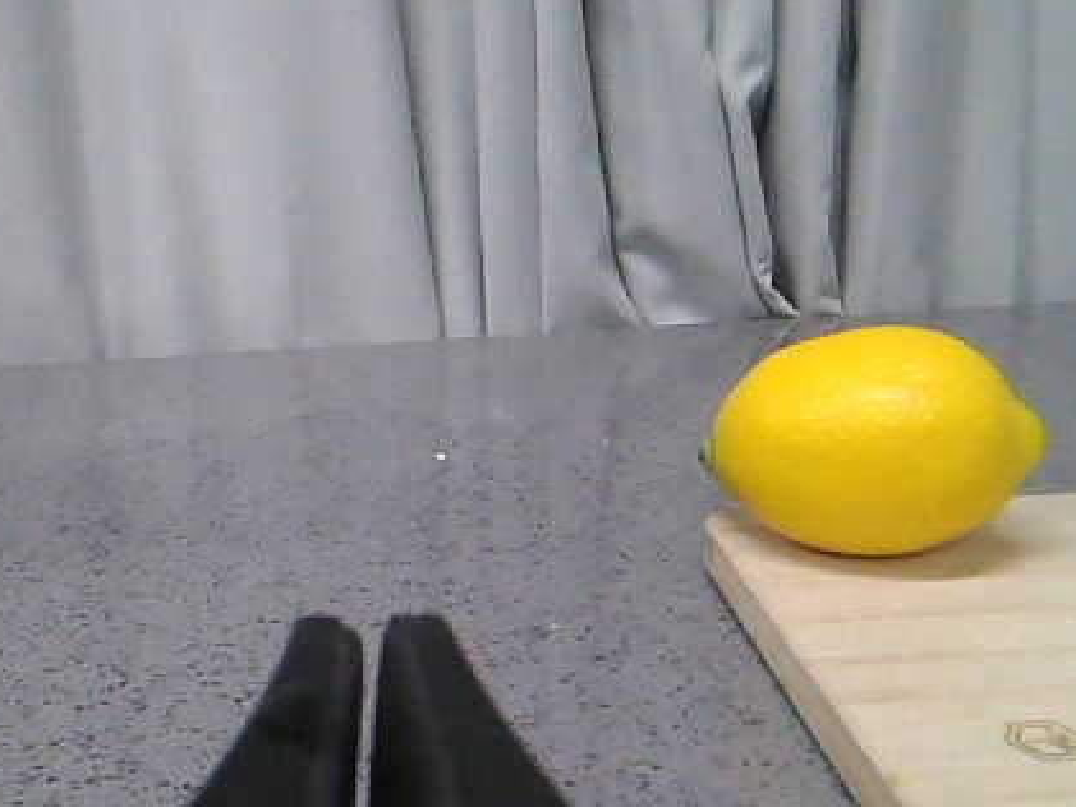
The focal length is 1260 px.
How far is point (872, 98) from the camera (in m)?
0.700
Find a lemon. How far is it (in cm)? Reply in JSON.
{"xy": [877, 437], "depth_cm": 34.4}
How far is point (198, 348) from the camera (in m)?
0.736
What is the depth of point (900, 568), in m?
0.364
